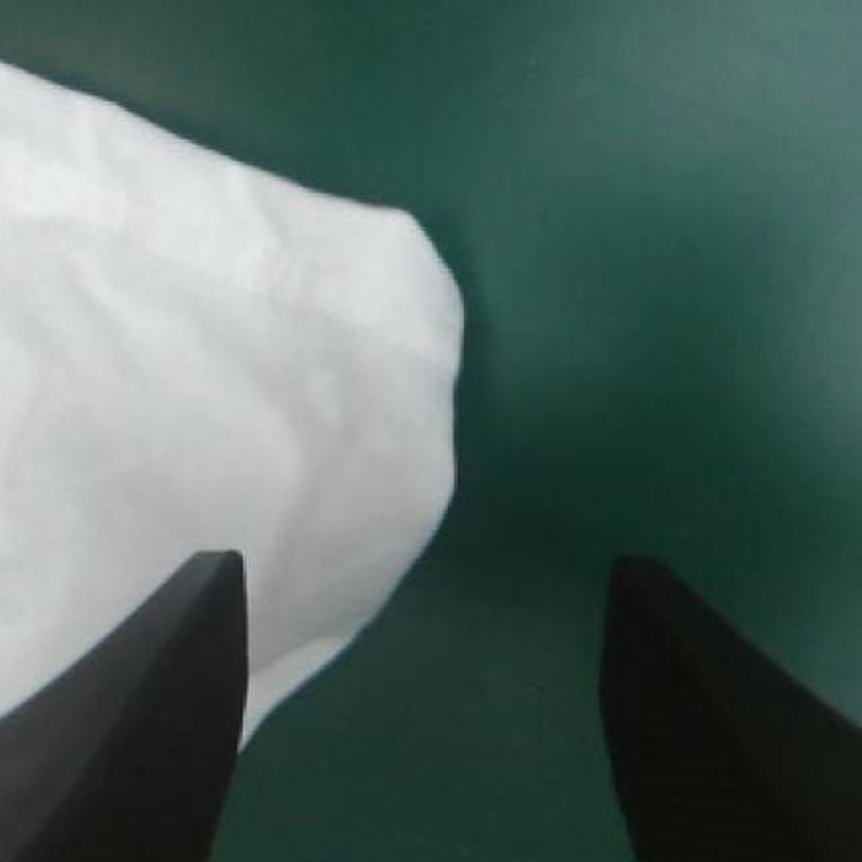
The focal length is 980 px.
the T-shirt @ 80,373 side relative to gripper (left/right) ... Left.
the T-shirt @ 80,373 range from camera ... 6.4 inches.
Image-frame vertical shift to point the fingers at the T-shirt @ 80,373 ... Up.
